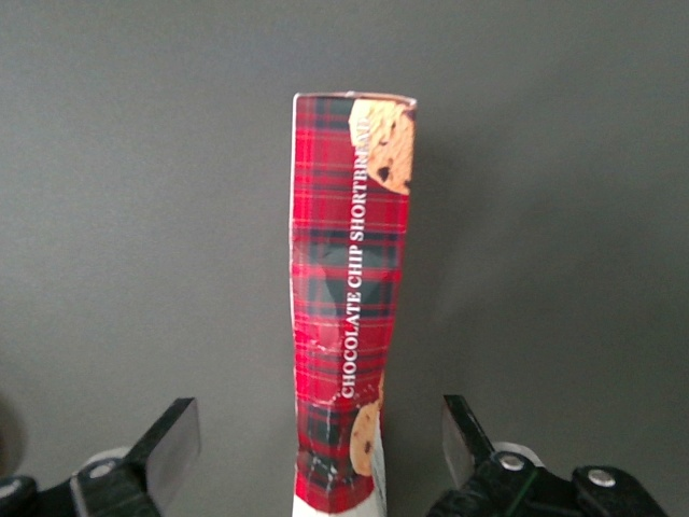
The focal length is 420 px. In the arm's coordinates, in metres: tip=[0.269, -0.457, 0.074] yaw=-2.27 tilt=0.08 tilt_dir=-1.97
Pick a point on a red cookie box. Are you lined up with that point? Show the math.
Red cookie box: pixel (353, 312)
Spot straight below the gripper: (316, 397)
Offset right in the image ≈ 0.014 m
Offset up in the image ≈ 0.038 m
Image right, in the arm's axes = (cos(yaw), sin(yaw)) = (cos(-2.27), sin(-2.27)) = (-0.644, -0.765)
Image up, in the arm's axes = (-sin(yaw), cos(yaw)) = (0.765, -0.644)
Move = offset right × image right + offset up × image up = 0.014 × (-0.644, -0.765) + 0.038 × (0.765, -0.644) = (0.020, -0.035) m
New position = tip + move = (0.269, -0.457) + (0.020, -0.035) = (0.289, -0.492) m
Length of the move = √(0.020² + (-0.035)²) = 0.040 m
Lined up (within 0.02 m)? 0.040 ≥ 0.02, so no
